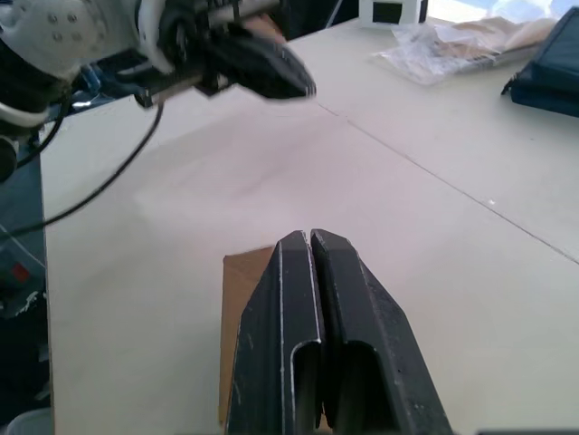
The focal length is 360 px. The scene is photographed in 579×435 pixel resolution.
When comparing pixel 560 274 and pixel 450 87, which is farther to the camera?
pixel 450 87

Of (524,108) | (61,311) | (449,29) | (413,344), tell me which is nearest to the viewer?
(413,344)

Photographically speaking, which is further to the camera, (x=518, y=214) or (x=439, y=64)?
(x=439, y=64)

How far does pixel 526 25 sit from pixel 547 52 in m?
0.141

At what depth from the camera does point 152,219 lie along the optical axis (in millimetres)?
380

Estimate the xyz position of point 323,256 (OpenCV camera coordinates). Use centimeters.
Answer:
(0.8, 0.9, 7.7)

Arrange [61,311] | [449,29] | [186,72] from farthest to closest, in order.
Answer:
[449,29] → [61,311] → [186,72]

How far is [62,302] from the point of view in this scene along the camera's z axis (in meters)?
0.319

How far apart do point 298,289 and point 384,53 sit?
0.617 meters

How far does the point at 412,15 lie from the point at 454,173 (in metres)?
0.423

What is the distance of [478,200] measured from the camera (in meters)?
0.337

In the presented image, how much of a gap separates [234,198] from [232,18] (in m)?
0.203

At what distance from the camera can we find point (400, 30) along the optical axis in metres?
0.670

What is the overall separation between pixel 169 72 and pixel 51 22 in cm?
8.7

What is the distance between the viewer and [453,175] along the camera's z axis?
0.370 m

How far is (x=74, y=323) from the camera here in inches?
11.78

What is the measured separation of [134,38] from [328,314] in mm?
250

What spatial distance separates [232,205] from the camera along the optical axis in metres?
0.380

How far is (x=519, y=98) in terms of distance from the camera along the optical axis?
45.1 centimetres

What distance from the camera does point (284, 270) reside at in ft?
0.235

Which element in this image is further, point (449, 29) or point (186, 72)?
point (449, 29)

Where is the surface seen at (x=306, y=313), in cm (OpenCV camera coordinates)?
(0.3, 1.7, 6.2)

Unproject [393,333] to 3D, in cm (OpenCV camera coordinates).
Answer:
(1.8, 2.1, 6.1)
